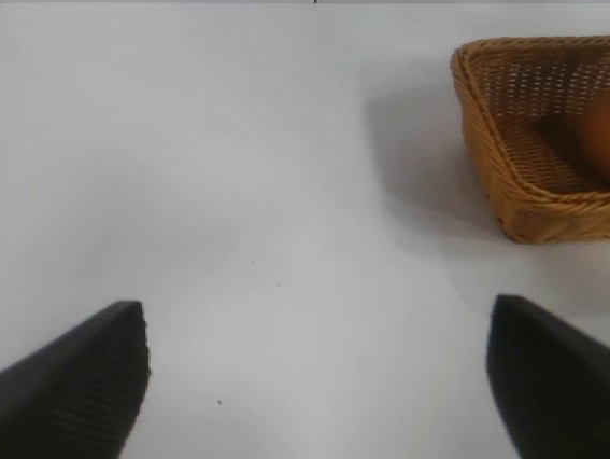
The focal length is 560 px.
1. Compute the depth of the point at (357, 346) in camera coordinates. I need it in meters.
0.393 m
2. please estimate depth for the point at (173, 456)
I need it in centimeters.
34.9 cm
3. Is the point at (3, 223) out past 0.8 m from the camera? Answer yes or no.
No
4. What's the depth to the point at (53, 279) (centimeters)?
42.6 cm
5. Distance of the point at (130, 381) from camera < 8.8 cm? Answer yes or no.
No
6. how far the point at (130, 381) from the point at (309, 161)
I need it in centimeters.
41.4 cm
